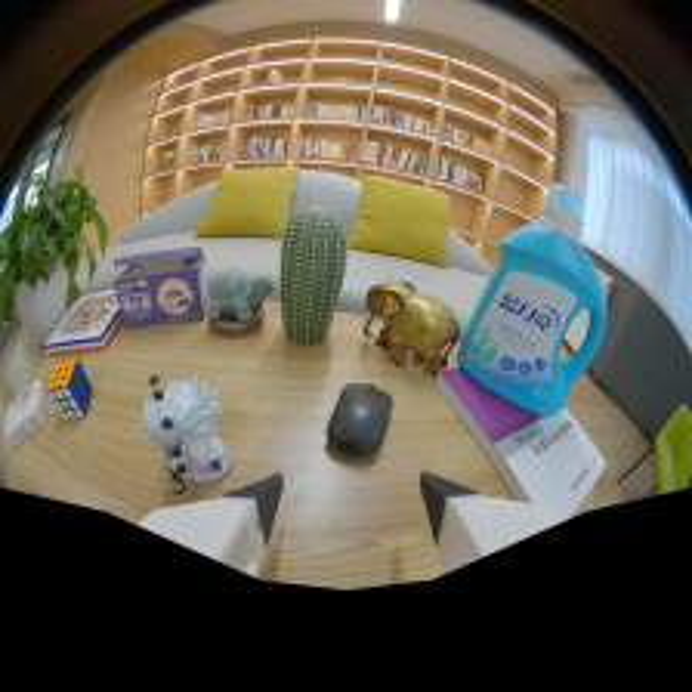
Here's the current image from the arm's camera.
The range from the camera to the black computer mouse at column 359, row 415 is 24.5 centimetres.
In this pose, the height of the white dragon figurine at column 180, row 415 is 9.7 centimetres.
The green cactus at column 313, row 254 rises 17.1 centimetres from the table.
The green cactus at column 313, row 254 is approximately 7.1 centimetres in width.
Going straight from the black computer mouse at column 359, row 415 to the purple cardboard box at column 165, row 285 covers 34.4 centimetres.
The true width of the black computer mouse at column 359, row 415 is 4.9 centimetres.
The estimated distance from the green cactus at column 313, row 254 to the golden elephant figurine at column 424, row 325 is 15.4 centimetres.
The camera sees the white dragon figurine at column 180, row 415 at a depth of 15.7 centimetres.
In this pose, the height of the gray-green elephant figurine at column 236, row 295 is 7.4 centimetres.
